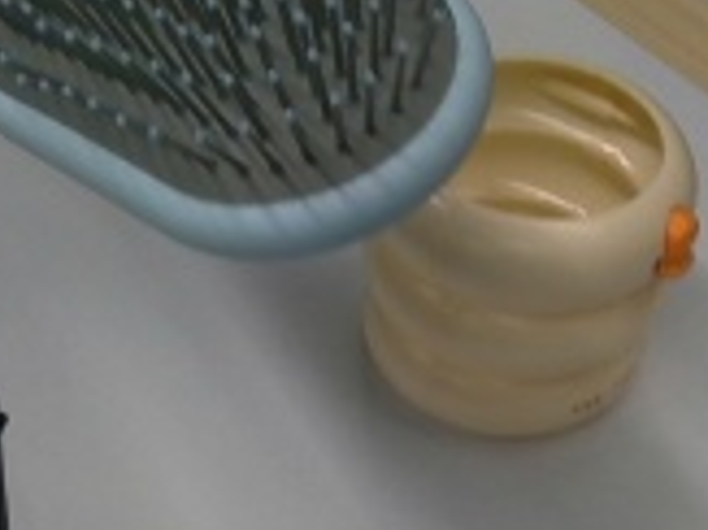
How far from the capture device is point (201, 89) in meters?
0.176

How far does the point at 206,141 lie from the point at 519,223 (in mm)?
119

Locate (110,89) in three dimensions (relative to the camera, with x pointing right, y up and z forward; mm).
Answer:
(-46, 33, 185)

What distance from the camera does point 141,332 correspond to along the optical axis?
364 millimetres

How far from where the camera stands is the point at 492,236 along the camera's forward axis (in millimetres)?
265

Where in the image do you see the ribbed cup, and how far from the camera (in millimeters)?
(527,249), 264 millimeters

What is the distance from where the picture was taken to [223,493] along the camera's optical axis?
0.315 meters

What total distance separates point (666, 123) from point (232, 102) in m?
0.168

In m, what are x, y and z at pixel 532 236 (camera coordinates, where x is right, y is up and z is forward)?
(0.050, 0.008, 0.263)

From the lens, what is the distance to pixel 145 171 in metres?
0.173

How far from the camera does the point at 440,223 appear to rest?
0.269 m

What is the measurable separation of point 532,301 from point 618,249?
2.8 centimetres

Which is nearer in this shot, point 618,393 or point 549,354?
point 549,354

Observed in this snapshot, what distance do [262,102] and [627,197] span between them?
192 mm

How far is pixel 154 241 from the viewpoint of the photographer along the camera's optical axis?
1.311 ft

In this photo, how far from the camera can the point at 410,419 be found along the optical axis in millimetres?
335

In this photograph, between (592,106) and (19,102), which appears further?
(592,106)

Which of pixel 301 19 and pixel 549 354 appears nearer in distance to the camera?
pixel 301 19
